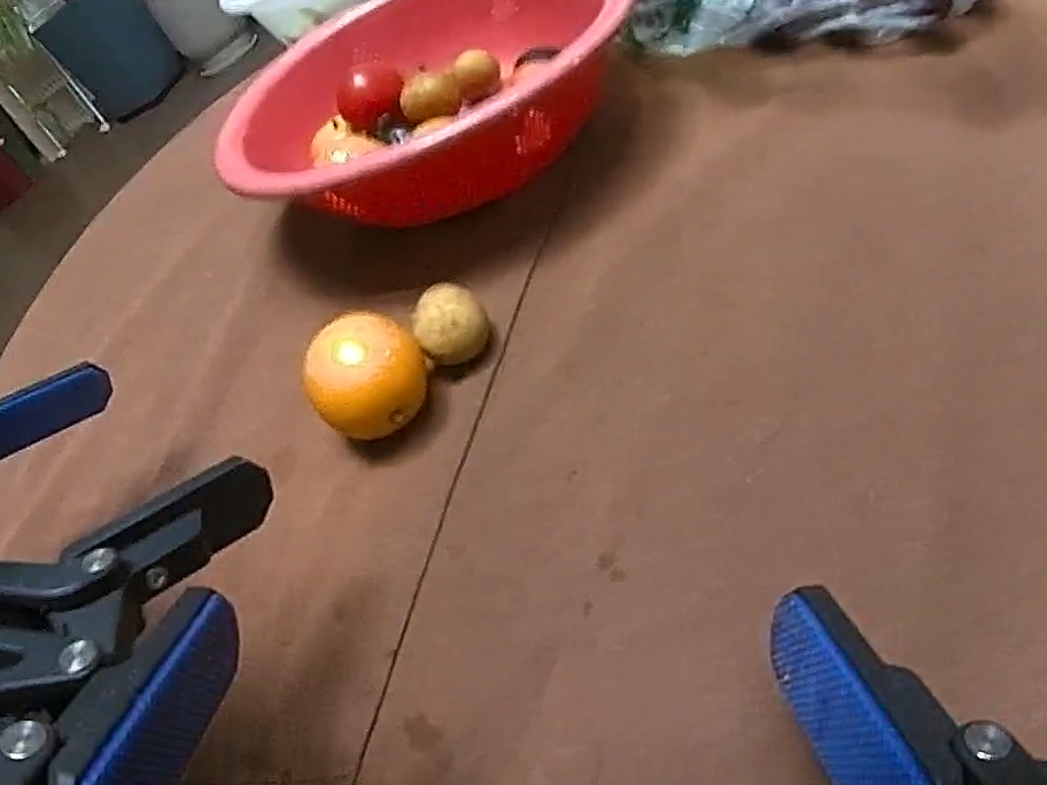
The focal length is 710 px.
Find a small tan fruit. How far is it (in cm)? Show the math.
Pixel: (451, 324)
Endpoints: (428, 289), (473, 360)
Span in pixels = √((473 - 428)² + (360 - 289)²) = 84 px
True span ≈ 2.6 cm
Distance = focal length × true span / span in pixels = 710 × 2.6 / 84 = 22.0 cm
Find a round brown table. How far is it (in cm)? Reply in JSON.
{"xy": [902, 350], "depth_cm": 17.3}
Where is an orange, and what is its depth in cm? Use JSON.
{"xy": [365, 375], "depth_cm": 20.0}
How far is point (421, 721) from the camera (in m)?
0.164
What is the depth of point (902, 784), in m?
0.066
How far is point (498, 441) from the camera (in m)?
0.207
